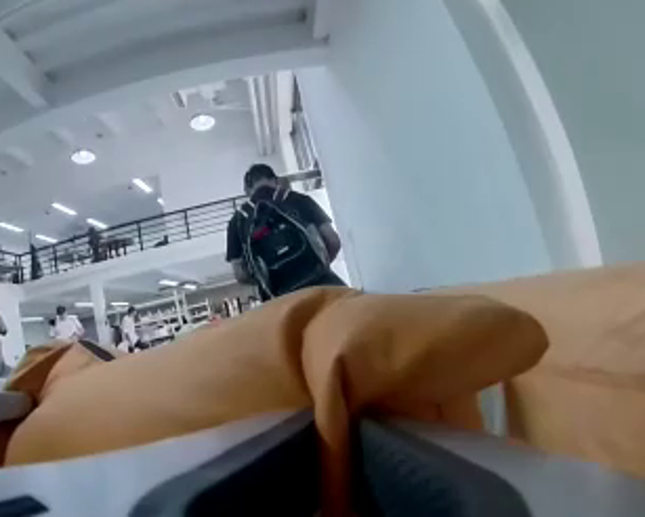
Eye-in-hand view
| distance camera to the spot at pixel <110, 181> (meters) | 5.29 |
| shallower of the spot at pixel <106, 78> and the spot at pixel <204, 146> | spot at pixel <106, 78> |
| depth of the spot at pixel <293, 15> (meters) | 1.79 |
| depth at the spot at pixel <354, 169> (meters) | 2.04 |
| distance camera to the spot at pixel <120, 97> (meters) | 1.75 |
